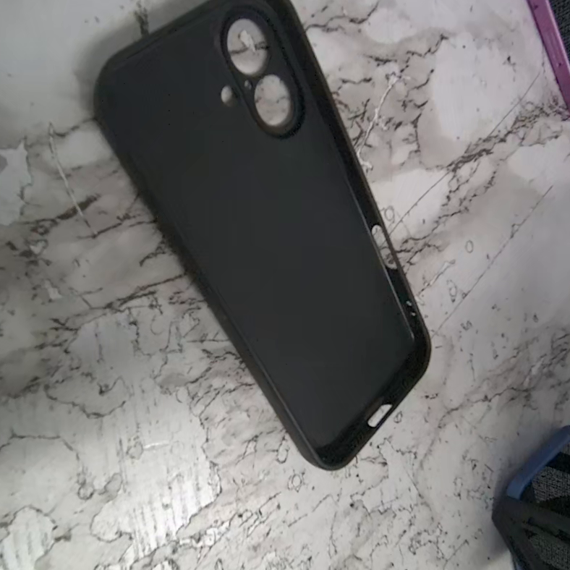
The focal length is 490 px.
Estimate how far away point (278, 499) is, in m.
0.183
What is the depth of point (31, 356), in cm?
13.7
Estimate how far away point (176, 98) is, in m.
0.148
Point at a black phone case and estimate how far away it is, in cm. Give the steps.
Location: (258, 198)
Opposite edges: (171, 23), (394, 408)
Size in pixels = √((394 - 171)² + (408 - 23)²) = 445 px
True size ≈ 15.6 cm
Distance from the camera = focal length · true size / size in pixels = 490 · 15.6 / 445 = 17.2 cm
